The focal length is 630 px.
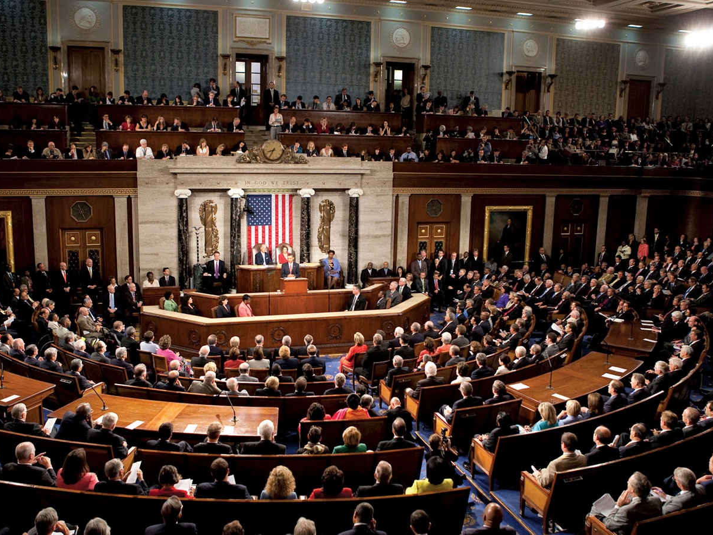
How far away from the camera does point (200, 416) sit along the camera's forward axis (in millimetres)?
7189

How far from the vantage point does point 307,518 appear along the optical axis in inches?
199

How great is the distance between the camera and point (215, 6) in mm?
19502

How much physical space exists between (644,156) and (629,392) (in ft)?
40.1

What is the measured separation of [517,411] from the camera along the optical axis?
796 cm

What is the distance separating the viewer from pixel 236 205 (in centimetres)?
1577

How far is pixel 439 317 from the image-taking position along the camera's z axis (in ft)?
51.2

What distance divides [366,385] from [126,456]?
434 cm

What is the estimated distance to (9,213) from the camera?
14.7 metres

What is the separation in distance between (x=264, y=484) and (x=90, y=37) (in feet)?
55.8

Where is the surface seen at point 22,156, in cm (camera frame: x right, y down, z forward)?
(-831, -276, 1534)

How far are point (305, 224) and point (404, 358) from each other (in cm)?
738

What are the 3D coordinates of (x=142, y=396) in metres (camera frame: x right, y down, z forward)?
(-2.72, 1.65, 7.90)

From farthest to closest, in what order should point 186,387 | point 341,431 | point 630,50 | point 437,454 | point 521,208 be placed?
1. point 630,50
2. point 521,208
3. point 186,387
4. point 341,431
5. point 437,454

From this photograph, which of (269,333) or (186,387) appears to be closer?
(186,387)

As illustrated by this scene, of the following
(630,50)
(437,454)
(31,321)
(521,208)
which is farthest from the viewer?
(630,50)

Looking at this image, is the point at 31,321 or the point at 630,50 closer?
the point at 31,321

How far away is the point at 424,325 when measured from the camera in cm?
1379

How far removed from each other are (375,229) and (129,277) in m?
6.66

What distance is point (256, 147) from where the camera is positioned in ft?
52.0

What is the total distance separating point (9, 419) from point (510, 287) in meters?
10.8

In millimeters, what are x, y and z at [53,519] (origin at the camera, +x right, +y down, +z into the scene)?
(-2118, 1757, 4306)

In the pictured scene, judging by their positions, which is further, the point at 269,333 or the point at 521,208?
the point at 521,208
